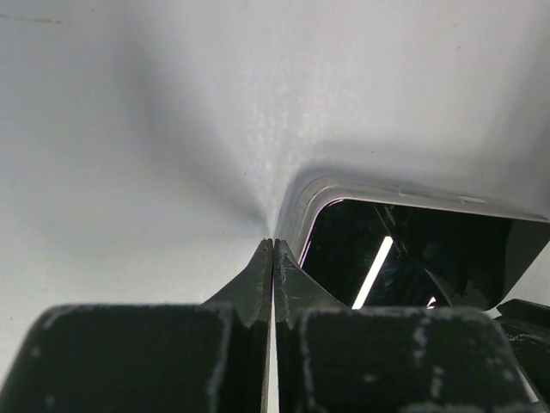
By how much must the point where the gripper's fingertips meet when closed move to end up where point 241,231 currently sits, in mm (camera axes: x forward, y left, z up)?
(3, 14, 6)

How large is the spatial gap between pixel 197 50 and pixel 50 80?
4.9 centimetres

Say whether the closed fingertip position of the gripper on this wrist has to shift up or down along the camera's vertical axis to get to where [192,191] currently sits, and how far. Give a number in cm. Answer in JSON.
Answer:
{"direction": "up", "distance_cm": 2.4}

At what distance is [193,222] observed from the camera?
14.4 cm

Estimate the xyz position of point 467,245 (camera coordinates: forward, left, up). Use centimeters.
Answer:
(17.8, -10.3, -2.1)

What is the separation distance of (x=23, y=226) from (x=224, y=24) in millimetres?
107

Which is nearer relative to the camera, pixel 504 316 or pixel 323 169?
pixel 323 169

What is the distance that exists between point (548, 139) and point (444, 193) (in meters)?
0.065

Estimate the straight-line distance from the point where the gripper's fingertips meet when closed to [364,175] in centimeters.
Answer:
5.4

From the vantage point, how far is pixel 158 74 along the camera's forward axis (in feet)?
0.382

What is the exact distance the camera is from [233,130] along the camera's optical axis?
0.132m

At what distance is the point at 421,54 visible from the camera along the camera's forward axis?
139 mm

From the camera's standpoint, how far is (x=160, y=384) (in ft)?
0.095

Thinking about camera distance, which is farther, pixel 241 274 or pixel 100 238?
pixel 100 238

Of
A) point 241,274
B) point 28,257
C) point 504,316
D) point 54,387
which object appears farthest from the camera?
point 504,316

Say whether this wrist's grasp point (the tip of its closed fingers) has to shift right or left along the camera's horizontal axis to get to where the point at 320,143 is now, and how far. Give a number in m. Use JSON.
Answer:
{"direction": "right", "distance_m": 0.021}

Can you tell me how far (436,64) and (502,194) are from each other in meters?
0.090

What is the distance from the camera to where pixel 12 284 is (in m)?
0.135

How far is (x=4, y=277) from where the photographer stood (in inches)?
5.22

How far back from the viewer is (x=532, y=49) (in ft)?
0.496

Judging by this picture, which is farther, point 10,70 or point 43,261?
point 43,261

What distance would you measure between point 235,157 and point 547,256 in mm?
226

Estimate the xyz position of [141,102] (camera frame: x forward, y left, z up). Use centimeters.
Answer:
(11.9, 4.8, 3.7)

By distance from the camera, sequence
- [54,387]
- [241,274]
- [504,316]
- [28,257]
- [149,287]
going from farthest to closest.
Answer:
[504,316] → [149,287] → [28,257] → [241,274] → [54,387]

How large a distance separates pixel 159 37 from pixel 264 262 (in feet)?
0.275

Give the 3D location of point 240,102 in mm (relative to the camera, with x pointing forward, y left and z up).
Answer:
(128, 14, 40)

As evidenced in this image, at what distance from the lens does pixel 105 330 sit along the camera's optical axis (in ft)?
0.105
